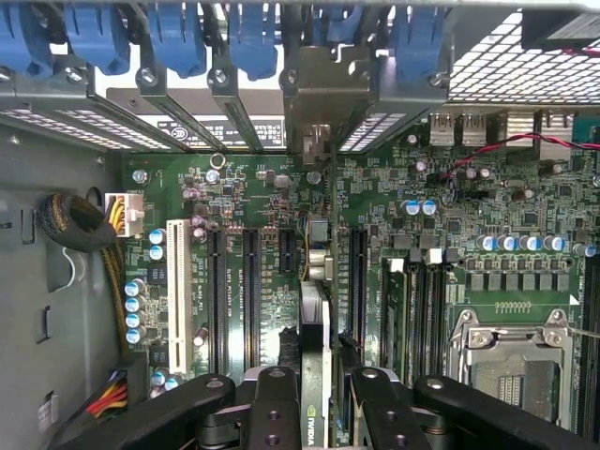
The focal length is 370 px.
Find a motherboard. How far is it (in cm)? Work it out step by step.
Location: (453, 276)
Edge pixels: (126, 248), (589, 286)
Apparent size = √((589 - 126)² + (286 - 248)²) = 465 px
Physical size ≈ 27.5 cm
Distance = focal length · physical size / apparent size = 370 · 27.5 / 465 = 21.9 cm
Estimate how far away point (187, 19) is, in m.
0.09
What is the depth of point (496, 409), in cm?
8.6
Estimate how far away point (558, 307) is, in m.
0.22
